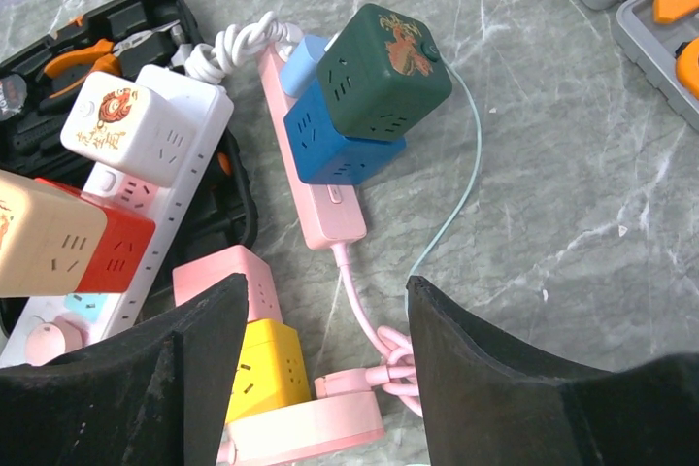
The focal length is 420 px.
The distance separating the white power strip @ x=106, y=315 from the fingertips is 24.0 cm.
